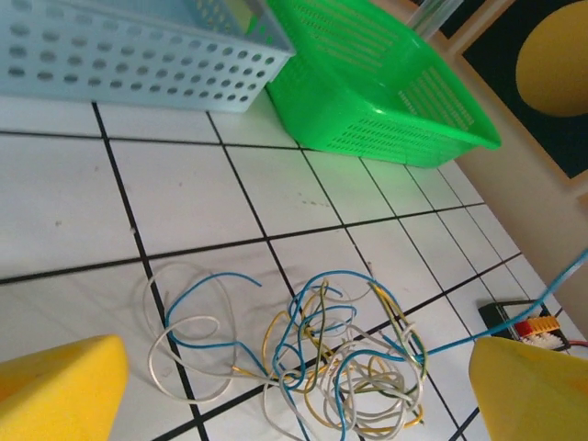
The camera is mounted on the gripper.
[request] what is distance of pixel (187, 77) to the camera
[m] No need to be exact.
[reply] 0.29 m or so.
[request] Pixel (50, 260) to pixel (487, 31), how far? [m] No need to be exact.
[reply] Close to 0.78 m.
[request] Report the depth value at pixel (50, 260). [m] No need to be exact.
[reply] I'd say 0.20 m.
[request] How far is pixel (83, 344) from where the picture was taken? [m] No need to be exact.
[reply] Around 0.08 m.
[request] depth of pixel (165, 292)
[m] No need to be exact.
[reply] Maybe 0.22 m.
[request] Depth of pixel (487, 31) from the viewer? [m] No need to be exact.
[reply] 0.67 m or so.
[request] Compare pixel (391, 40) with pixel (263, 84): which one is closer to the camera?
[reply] Pretty sure it's pixel (263, 84).
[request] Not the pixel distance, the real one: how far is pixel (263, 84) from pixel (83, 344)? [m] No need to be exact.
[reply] Roughly 0.30 m.
